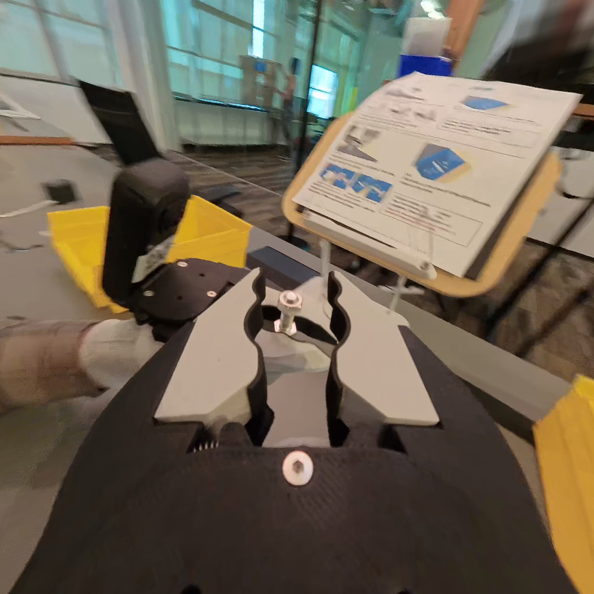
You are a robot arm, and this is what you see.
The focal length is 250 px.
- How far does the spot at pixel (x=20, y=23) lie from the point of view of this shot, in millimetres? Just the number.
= 3061
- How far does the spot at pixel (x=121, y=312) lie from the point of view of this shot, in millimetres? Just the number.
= 416
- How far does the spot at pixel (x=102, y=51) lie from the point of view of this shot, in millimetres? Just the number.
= 3685
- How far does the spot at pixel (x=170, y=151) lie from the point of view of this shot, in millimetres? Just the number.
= 4609
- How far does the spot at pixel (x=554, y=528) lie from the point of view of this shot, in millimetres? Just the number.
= 257
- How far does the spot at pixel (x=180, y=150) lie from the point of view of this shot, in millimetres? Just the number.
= 4751
